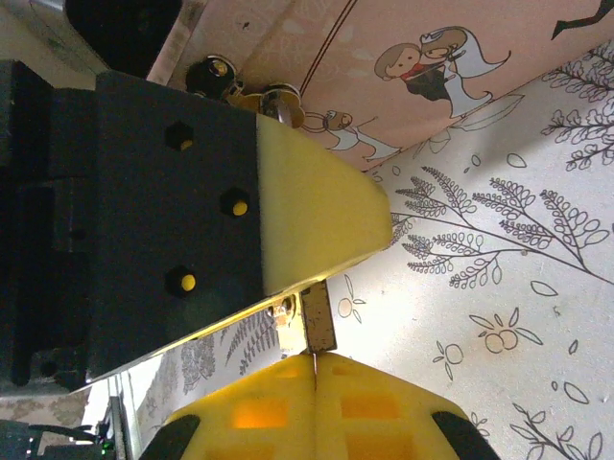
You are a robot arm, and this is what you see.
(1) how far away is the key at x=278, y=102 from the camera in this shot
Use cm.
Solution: 11.2 centimeters.
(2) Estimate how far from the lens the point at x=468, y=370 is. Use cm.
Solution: Somewhere near 10.2 centimeters.
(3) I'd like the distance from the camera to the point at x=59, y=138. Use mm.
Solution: Somewhere near 78 millimeters.
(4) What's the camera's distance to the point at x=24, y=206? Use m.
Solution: It's roughly 0.073 meters from the lens.
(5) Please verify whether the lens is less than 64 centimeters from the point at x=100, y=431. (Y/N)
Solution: Y
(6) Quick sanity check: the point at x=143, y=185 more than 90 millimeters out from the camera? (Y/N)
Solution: N
